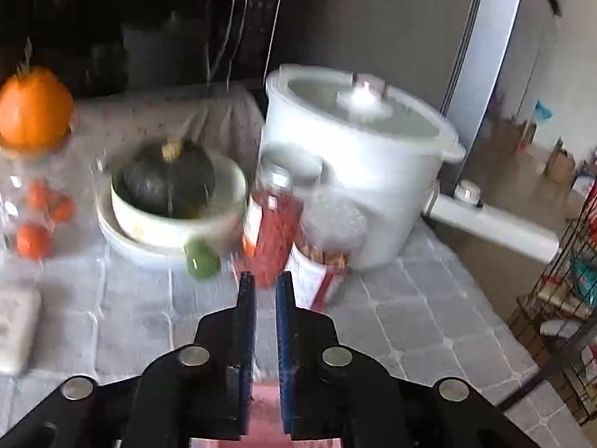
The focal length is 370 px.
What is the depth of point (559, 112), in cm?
191.7
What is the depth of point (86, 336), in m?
0.29
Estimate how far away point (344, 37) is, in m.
0.67
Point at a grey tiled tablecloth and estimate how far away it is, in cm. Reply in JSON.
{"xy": [421, 342], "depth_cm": 36.0}
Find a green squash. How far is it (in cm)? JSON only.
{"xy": [169, 184], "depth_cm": 36.8}
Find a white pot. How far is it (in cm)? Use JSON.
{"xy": [360, 160], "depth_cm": 34.8}
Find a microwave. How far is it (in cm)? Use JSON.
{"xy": [111, 2], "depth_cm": 37.9}
